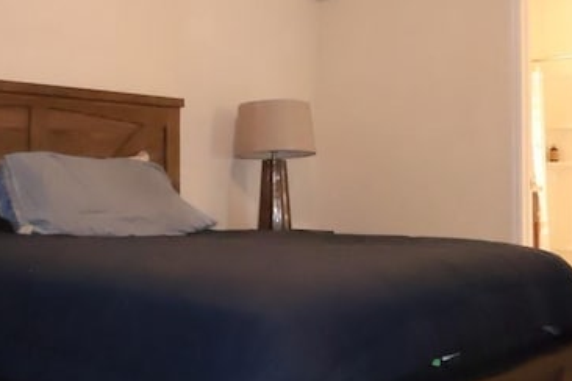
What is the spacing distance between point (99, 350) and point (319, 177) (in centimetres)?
310

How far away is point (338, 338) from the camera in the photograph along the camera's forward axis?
1.46 metres

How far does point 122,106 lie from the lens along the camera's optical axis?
345cm

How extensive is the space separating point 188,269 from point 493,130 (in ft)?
8.58

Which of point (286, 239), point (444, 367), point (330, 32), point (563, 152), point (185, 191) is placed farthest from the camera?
point (563, 152)

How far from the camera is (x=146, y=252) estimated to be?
2.09 m

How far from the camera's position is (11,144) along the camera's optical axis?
118 inches

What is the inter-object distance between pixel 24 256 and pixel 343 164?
108 inches

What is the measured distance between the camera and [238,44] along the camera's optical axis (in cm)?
410

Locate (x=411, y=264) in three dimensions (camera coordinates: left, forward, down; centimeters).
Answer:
(-30, 189, 18)

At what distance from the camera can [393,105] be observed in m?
4.34

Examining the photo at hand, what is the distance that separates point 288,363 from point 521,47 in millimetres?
2990

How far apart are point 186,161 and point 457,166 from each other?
143 centimetres

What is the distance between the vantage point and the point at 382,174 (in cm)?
439

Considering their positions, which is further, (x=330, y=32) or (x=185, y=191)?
(x=330, y=32)

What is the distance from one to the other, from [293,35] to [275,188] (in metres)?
1.08

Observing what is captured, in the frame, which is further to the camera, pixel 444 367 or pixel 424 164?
pixel 424 164

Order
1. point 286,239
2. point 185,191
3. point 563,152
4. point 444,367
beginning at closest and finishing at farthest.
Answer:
point 444,367
point 286,239
point 185,191
point 563,152

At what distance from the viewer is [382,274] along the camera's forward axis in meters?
1.75

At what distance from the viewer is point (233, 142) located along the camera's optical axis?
4.06 metres

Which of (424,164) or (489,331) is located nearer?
(489,331)

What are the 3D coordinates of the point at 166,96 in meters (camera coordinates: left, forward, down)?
(0.59, 3.74, -0.46)

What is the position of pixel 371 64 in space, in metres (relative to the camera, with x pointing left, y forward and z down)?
(-0.49, 4.42, -0.72)
